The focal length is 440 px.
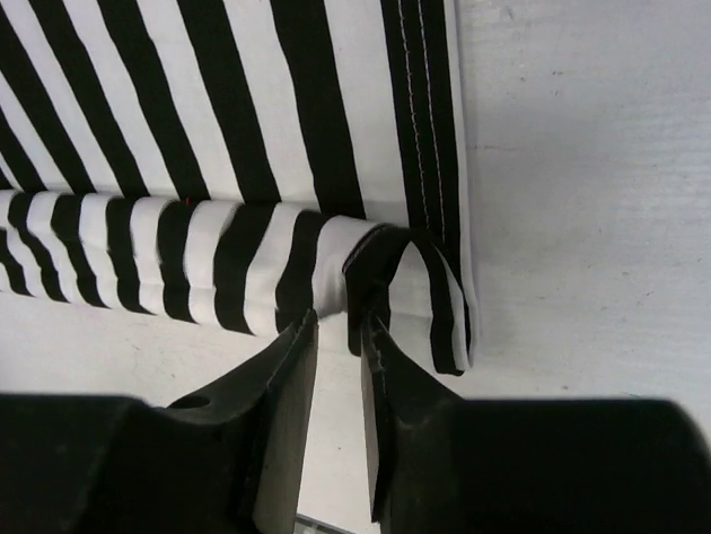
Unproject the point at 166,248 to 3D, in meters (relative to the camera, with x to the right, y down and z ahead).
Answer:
(-0.092, -0.009, 0.216)

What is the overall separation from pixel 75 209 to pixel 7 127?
61 mm

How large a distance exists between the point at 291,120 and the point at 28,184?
195 millimetres

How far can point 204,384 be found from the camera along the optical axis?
0.279 ft

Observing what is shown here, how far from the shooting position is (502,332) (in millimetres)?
180

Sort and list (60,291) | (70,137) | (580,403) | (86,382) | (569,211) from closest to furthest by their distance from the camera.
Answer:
(580,403)
(569,211)
(70,137)
(60,291)
(86,382)

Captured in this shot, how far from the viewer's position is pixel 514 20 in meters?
0.124

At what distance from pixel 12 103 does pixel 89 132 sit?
5.2cm

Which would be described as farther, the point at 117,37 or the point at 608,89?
the point at 117,37

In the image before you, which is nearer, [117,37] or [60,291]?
[117,37]

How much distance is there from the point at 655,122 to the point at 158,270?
0.218 m

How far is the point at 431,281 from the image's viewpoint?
0.568ft

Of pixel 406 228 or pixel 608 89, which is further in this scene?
pixel 406 228

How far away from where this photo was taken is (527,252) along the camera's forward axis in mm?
158

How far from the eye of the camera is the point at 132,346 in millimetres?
317

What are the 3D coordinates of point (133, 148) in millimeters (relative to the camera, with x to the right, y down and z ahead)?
(-106, -57, 211)

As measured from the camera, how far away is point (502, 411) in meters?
0.034

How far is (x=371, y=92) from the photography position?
151 mm

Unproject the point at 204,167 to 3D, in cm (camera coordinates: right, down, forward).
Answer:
(-6.8, -4.5, 20.0)

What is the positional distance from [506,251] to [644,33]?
7.5 cm

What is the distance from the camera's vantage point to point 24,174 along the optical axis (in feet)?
0.850

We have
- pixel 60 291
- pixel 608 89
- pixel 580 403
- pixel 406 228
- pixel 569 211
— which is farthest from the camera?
pixel 60 291

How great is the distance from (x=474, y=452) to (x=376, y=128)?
13.5cm
